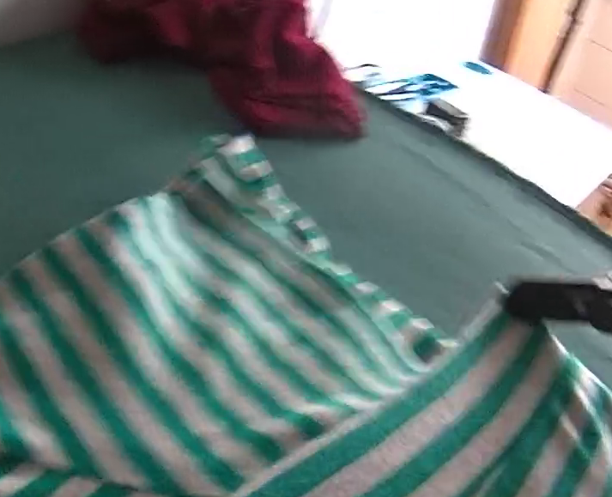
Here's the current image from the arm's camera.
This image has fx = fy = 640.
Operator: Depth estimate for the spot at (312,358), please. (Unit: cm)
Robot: 27.4 cm
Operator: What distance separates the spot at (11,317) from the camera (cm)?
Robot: 26.4 cm
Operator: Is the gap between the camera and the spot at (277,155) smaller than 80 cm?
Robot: yes
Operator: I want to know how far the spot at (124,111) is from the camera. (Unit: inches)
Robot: 20.3 in
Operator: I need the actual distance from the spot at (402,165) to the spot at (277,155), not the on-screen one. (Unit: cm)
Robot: 10.3 cm
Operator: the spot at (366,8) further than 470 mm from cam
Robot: yes
